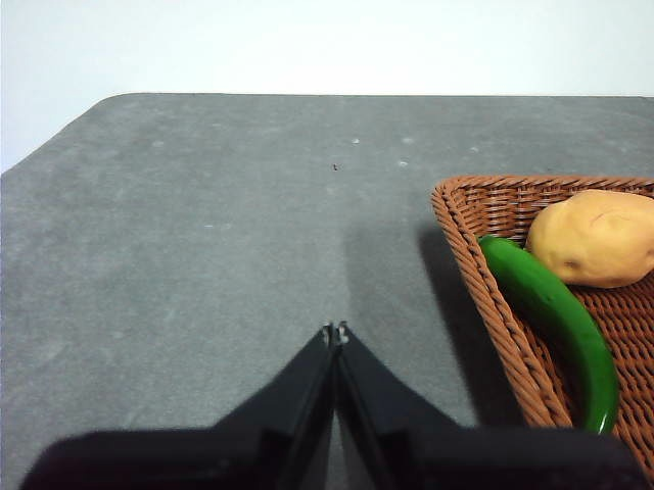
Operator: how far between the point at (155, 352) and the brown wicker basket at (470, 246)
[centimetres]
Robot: 19.6 centimetres.
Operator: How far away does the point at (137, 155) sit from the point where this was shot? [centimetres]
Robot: 51.4 centimetres.
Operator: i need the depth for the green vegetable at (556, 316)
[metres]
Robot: 0.258 metres.
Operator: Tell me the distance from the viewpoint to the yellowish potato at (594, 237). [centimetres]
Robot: 28.3 centimetres.
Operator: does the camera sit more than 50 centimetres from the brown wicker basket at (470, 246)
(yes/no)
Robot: No.
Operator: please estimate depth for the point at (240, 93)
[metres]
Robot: 0.713 metres.
